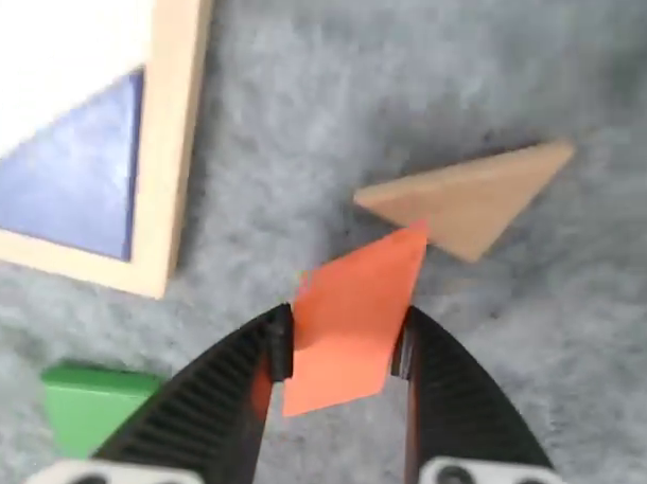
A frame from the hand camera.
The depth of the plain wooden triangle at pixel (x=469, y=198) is 112 mm.
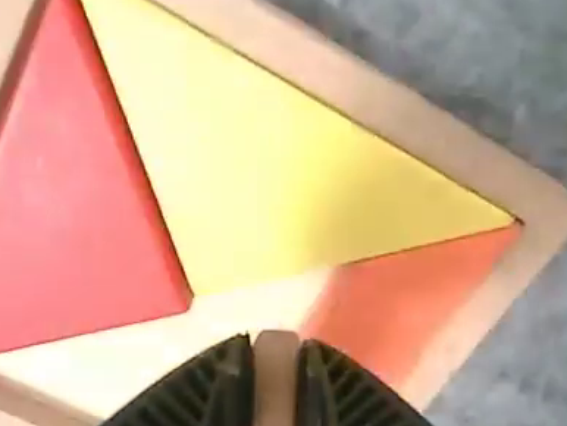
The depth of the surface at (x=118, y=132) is 133 mm.
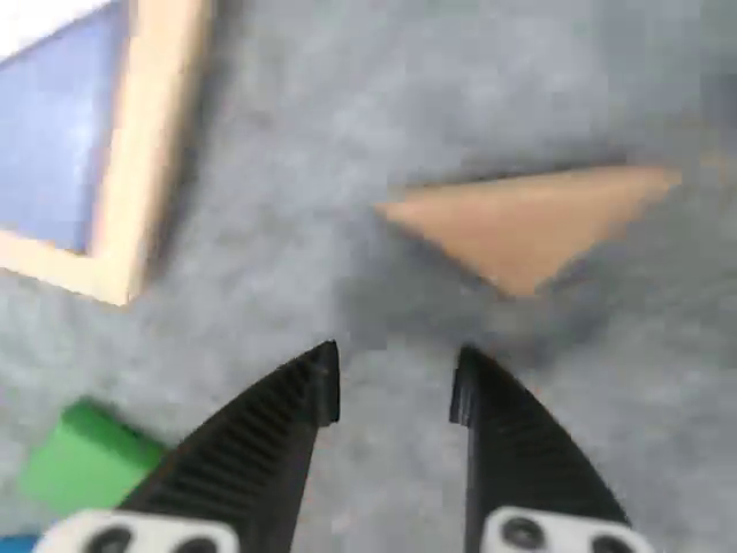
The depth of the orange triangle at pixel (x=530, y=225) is 99 mm.
